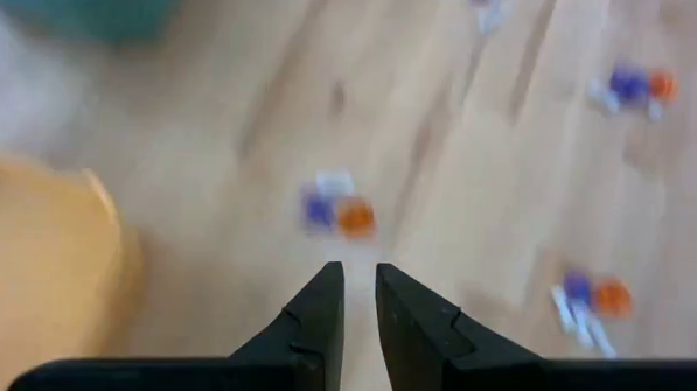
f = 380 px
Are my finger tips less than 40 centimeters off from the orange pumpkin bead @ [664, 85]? yes
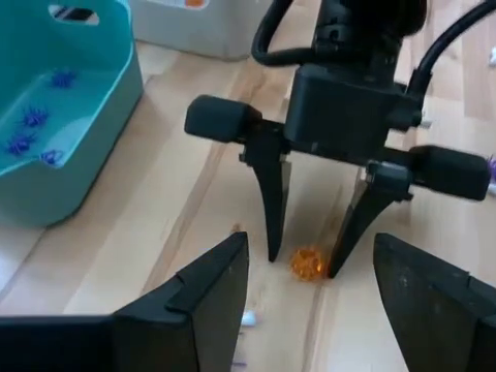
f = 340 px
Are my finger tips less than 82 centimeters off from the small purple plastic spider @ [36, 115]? yes
